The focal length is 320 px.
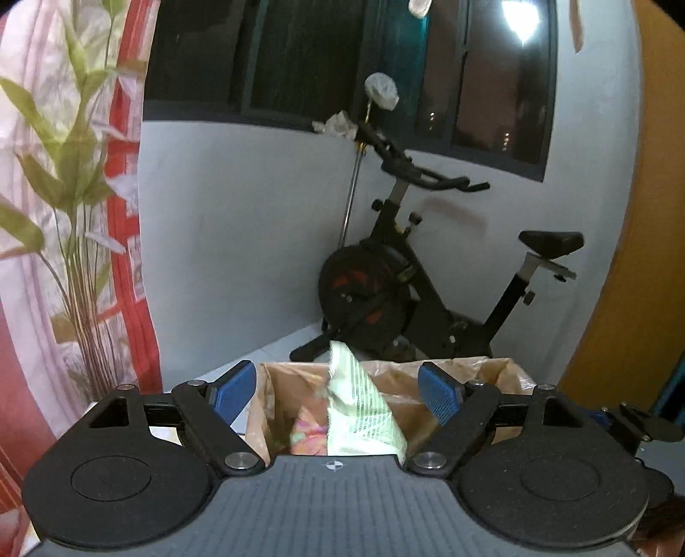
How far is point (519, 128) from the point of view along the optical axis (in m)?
1.091

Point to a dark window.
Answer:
[343, 64]

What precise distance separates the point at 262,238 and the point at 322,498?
1262 millimetres

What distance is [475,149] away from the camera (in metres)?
1.279

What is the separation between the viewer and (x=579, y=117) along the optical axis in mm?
842

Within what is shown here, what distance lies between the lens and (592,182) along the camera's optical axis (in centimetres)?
88.0

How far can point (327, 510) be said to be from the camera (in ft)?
0.151

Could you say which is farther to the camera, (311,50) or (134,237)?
(311,50)

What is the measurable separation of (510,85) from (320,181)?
3.338 ft

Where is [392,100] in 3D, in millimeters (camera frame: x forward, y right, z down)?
(1373, 297, -950)

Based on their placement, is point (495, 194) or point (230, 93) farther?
point (495, 194)

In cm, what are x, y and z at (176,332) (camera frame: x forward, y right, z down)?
(106.3, -57.4, 15.3)

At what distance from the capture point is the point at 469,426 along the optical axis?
0.233 ft

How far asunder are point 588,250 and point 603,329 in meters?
0.571

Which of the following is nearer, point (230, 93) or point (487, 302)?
point (230, 93)

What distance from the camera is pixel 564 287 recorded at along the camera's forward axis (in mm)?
1046

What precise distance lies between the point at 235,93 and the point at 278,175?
0.390 m

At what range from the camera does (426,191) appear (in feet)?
4.506
